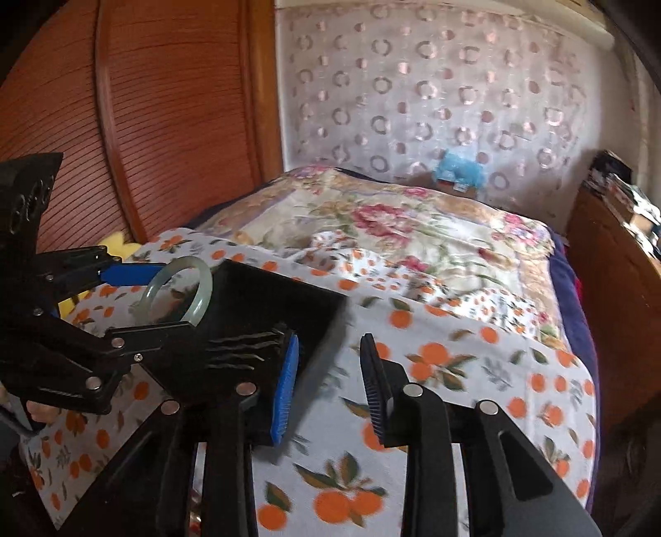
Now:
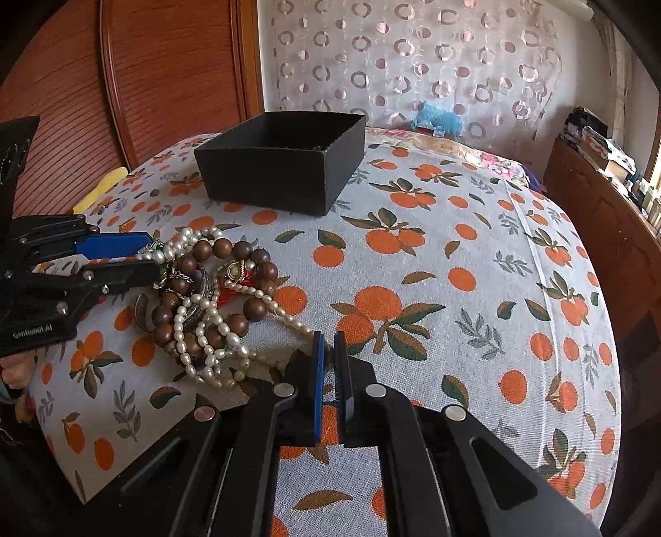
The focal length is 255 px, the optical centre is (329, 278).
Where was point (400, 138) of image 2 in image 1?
[420, 199]
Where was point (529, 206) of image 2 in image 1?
[548, 393]
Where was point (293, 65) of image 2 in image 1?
[312, 107]
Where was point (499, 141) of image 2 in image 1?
[523, 193]
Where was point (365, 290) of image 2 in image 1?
out of view
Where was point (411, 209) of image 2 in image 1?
[383, 455]
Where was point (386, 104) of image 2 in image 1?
[407, 152]
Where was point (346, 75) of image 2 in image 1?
[366, 120]
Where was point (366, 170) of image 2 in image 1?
[345, 369]
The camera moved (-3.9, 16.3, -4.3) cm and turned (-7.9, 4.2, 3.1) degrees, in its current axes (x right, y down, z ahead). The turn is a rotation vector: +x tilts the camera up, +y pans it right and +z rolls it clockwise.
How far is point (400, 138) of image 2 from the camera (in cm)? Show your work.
In image 1: (420, 199)
Lens distortion: too large to triangulate
Depth by eye ≈ 110.7 cm
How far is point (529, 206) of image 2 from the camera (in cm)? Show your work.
In image 1: (548, 393)
Lens distortion: too large to triangulate
Depth by eye ≈ 22.8 cm
